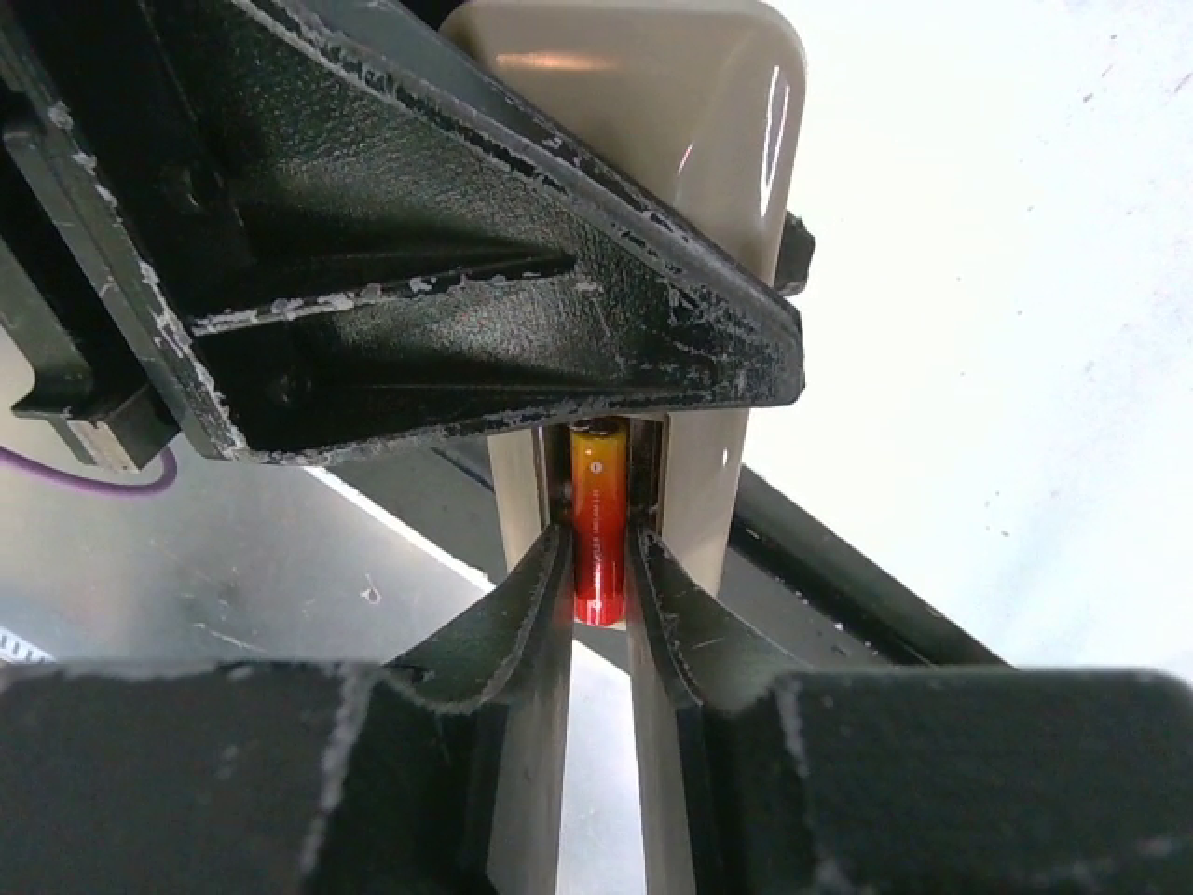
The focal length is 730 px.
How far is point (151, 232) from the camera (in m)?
0.091
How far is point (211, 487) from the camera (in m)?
0.456
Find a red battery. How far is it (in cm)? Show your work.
Location: (599, 439)
Edge pixels: (573, 522), (625, 522)
Span in pixels = 625 − 573 = 52 px
Physical span ≈ 1.0 cm
Distance = focal length × physical span ÷ span in pixels = 730 × 1.0 ÷ 52 = 14.0 cm
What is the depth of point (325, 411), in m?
0.114
